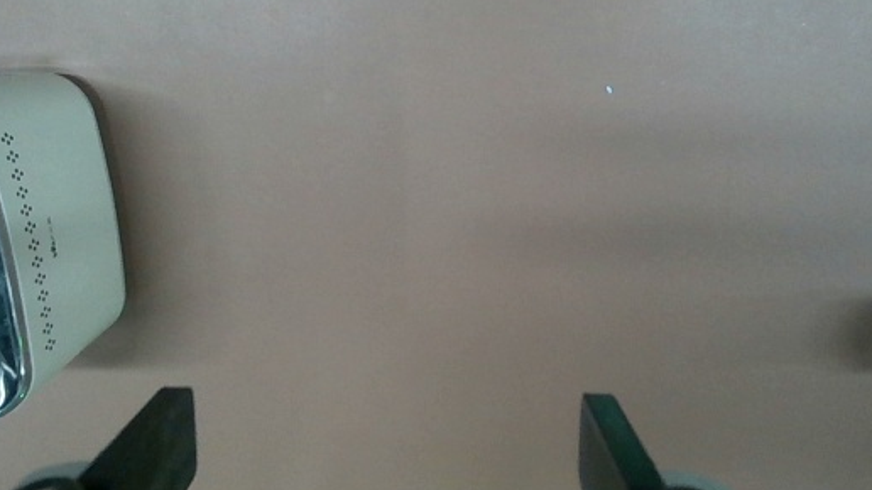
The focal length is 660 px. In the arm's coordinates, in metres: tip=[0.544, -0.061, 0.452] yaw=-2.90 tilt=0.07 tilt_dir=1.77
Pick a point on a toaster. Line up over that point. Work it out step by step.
Toaster: pixel (2, 237)
Spot straight below the gripper: (420, 170)
Error right in the image: about -0.284 m
Error up in the image: about -0.016 m
Image right, in the arm's axes = (cos(yaw), sin(yaw)) = (cos(-2.90), sin(-2.90)) = (-0.971, -0.239)
Image up, in the arm's axes = (-sin(yaw), cos(yaw)) = (0.239, -0.971)
Move = error right * image right + error up * image up = -0.284 * (-0.971, -0.239) + (-0.016) * (0.239, -0.971) = (0.272, 0.083) m
Goal = tip + move = (0.544, -0.061) + (0.272, 0.083) = (0.816, 0.022) m
Length of the move = sqrt(0.272^2 + 0.083^2) = 0.284 m
Lined up before the move (within 0.02 m)? 0.284 >= 0.02, so no
